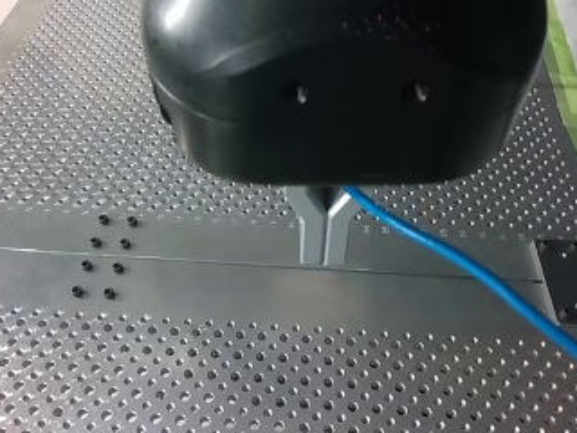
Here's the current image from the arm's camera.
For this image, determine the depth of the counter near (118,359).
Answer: 0.471 metres
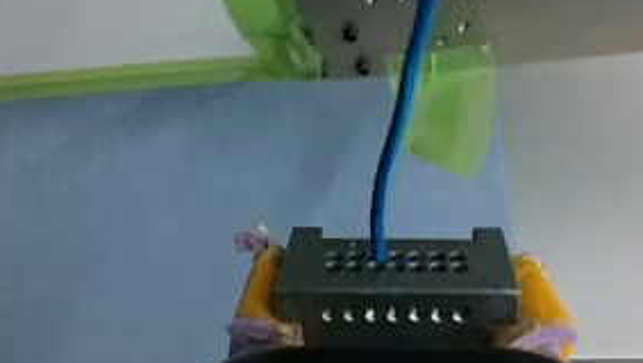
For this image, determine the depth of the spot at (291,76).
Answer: 0.483 metres
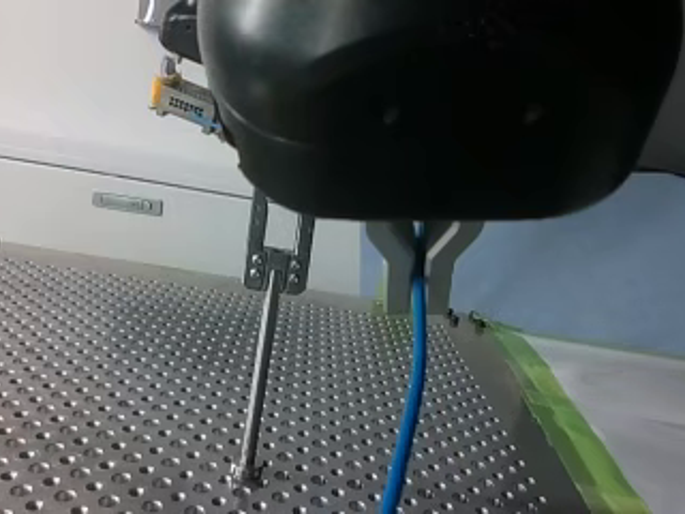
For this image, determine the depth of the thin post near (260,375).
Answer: 0.337 metres
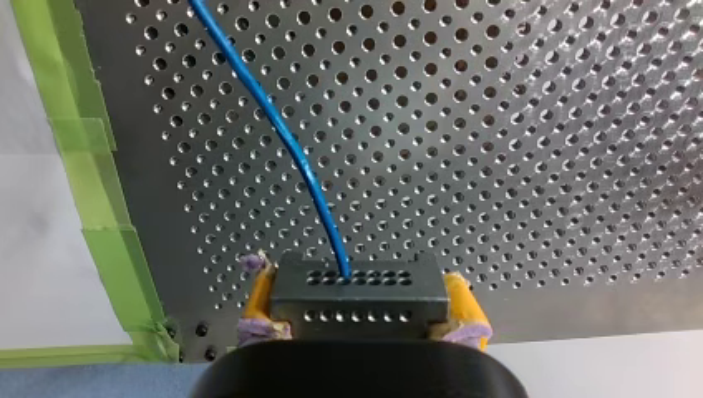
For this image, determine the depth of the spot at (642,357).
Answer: 0.473 metres
